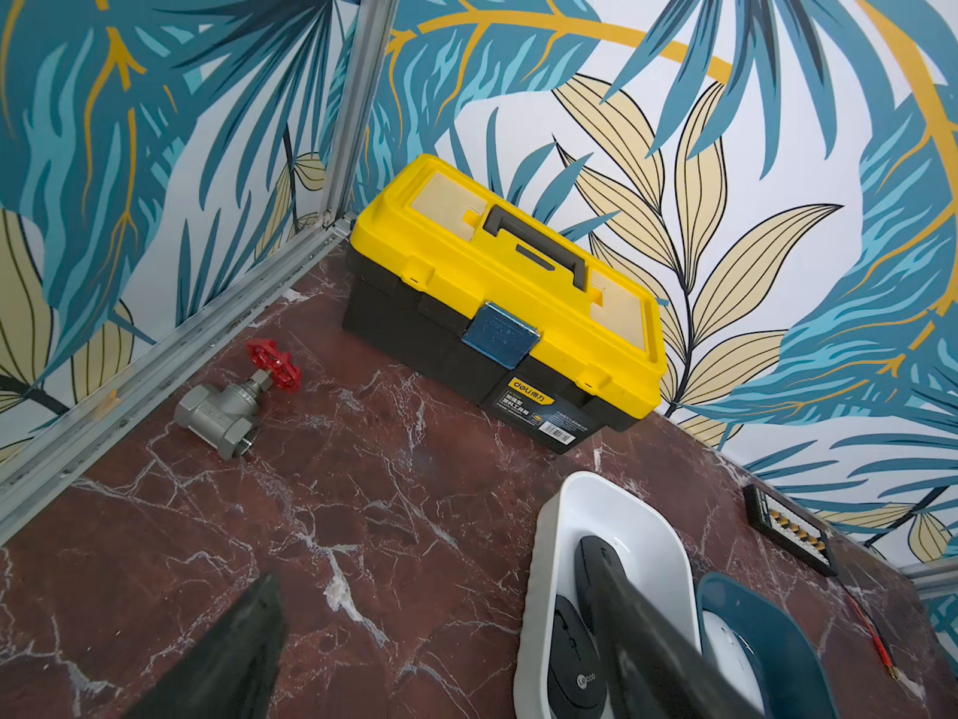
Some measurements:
The black mouse at pixel [576, 682] is the target. How far do I shift sideways and vertically to align, in centimeters? Answer in a sentence.
Answer: Adjust 12.3 cm right and 30.8 cm down.
My fingers vs the toolbox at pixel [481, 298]: how far apart, left to right, in centimeters? Tell me briefly.
Answer: Looks like 4.3 cm right.
Tell me whether the red handwheel is left or right of the end effector. Tell me briefly.
Answer: My answer: left.
Robot, how far forward along the gripper's pointing direction is the toolbox from your fingertips, in centimeters? Tell me briefly.
Answer: 31.5 cm more.
Forward gap along the gripper's pointing direction between gripper tips and the red handwheel, in centimeters? Tell me briefly.
Answer: 28.9 cm ahead.
